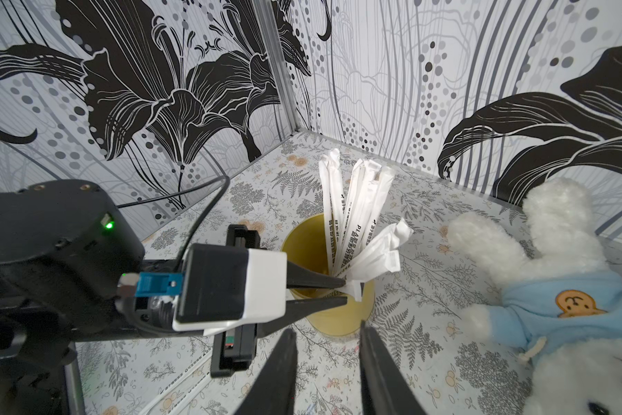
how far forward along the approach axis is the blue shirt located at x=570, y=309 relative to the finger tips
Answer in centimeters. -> 12.1 cm
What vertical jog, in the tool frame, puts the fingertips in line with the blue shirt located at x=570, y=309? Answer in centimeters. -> down 11.8 cm
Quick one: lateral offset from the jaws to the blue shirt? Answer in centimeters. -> right 26.4 cm
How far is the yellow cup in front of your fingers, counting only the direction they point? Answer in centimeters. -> 14.3 cm
